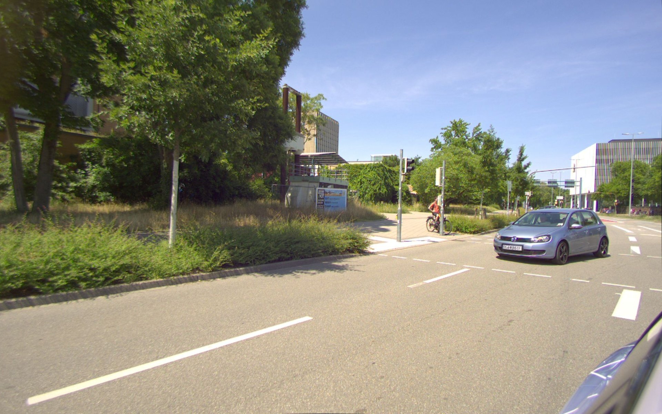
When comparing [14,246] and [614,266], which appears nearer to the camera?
[14,246]

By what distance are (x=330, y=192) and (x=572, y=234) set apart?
50.8ft

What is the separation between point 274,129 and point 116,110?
394 inches

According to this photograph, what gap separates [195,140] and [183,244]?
2109 mm

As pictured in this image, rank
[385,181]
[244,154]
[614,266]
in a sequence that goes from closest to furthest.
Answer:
[614,266]
[244,154]
[385,181]

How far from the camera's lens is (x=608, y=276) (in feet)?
23.9

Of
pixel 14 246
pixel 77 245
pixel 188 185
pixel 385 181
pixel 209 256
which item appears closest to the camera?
pixel 14 246

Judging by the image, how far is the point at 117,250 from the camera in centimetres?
582

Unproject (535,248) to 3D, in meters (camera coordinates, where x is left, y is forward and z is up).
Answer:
(-5.52, 9.01, -1.14)

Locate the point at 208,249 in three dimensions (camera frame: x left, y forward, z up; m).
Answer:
(2.48, 7.19, -0.95)

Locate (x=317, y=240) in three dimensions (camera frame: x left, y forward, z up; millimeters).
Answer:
(230, 9009, -952)

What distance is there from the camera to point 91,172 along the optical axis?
73.4ft

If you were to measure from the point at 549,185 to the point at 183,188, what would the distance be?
8169cm

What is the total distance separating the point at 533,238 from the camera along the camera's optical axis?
909cm

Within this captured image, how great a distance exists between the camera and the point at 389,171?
50191 mm

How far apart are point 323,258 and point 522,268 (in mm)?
4830

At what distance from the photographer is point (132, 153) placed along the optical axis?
20741mm

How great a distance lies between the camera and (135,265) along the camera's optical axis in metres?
6.15

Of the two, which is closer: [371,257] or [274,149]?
[371,257]

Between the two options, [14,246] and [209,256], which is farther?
[209,256]

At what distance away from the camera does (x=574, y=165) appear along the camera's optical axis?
3604 centimetres

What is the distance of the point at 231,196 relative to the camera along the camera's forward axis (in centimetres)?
2977

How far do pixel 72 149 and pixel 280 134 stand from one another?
15.4 meters
